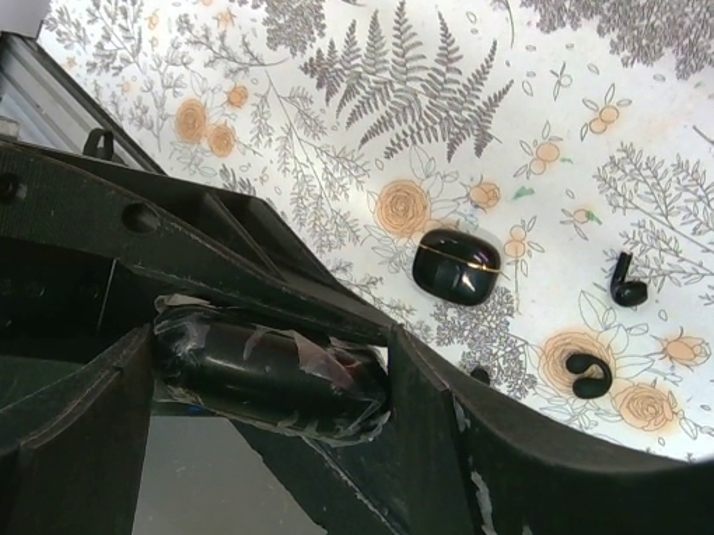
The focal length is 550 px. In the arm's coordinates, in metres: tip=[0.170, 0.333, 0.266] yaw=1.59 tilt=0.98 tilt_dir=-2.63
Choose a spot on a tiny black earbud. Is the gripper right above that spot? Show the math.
Tiny black earbud: at (590, 387)
Spot straight below the gripper: (275, 341)
Error right in the picture ≈ 0.051 m
Error up in the picture ≈ -0.058 m
Picture right, in the arm's axes = (cos(yaw), sin(yaw)) = (cos(1.59), sin(1.59)) = (-0.019, 1.000)
Picture up, in the arm's axes = (-sin(yaw), cos(yaw)) = (-1.000, -0.019)
Move = error right × picture right + error up × picture up = 0.051 × (-0.019, 1.000) + (-0.058) × (-1.000, -0.019) = (0.057, 0.052) m
Target = tip + move = (0.170, 0.333) + (0.057, 0.052) = (0.227, 0.385) m
Distance to move = √(0.057² + 0.052²) = 0.077 m
Lined up (within 0.02 m)? 0.077 ≥ 0.02, so no
